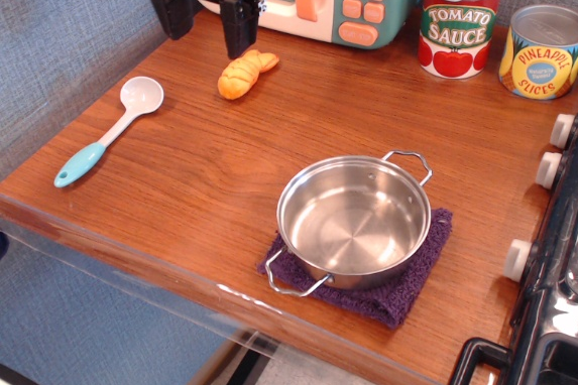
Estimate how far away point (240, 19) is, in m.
0.417
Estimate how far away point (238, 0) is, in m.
0.408
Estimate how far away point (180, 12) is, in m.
0.462
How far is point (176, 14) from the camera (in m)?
0.458
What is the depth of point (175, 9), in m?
0.455
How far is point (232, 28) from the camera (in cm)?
42.4
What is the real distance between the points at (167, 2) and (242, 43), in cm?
6.5
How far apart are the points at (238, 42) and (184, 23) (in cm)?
6.5
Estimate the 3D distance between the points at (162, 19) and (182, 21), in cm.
1.7
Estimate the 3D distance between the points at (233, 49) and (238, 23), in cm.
2.6
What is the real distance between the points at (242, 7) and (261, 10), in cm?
1.3
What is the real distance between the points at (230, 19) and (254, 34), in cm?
3.5
